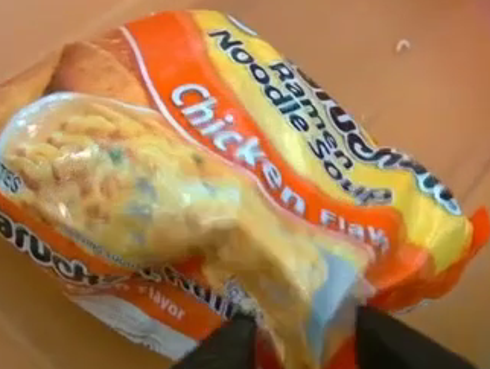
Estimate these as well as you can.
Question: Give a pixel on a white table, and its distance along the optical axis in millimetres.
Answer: I can't spot any white table.

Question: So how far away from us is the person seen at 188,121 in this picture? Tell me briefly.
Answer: I can't find the person in this picture.

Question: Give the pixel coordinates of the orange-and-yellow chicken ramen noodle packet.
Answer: 212,191

